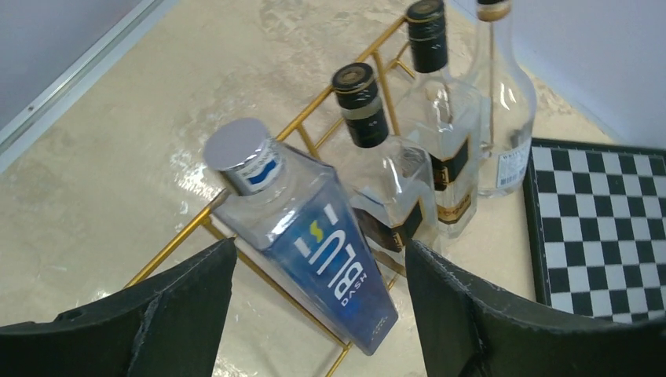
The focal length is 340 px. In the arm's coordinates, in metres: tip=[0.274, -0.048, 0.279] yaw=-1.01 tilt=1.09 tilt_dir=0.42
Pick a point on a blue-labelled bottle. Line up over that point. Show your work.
Blue-labelled bottle: at (285, 210)
Spot straight below the gripper: (303, 251)
Gap right in the image ≈ -0.013 m
Gap up in the image ≈ 0.019 m
Image right, in the arm's axes = (cos(yaw), sin(yaw)) = (cos(-1.01), sin(-1.01)) = (0.532, -0.847)
Image up, in the arm's axes = (-sin(yaw), cos(yaw)) = (0.847, 0.532)
Move = gap right × image right + gap up × image up = -0.013 × (0.532, -0.847) + 0.019 × (0.847, 0.532) = (0.009, 0.021) m
Goal = tip + move = (0.274, -0.048) + (0.009, 0.021) = (0.283, -0.027) m
Distance to move = √(0.009² + 0.021²) = 0.023 m
Lined up to begin with (within 0.02 m)? 0.023 ≥ 0.02, so no
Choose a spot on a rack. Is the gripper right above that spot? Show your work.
Rack: at (202, 220)
Spot straight below the gripper: (303, 251)
Gap right in the image ≈ -0.056 m
Gap up in the image ≈ 0.018 m
Image right, in the arm's axes = (cos(yaw), sin(yaw)) = (cos(-1.01), sin(-1.01)) = (0.532, -0.847)
Image up, in the arm's axes = (-sin(yaw), cos(yaw)) = (0.847, 0.532)
Move = gap right × image right + gap up × image up = -0.056 × (0.532, -0.847) + 0.018 × (0.847, 0.532) = (-0.015, 0.057) m
Goal = tip + move = (0.274, -0.048) + (-0.015, 0.057) = (0.259, 0.009) m
Distance to move = √((-0.015)² + 0.057²) = 0.059 m
Lined up (within 0.02 m)? 0.059 ≥ 0.02, so no
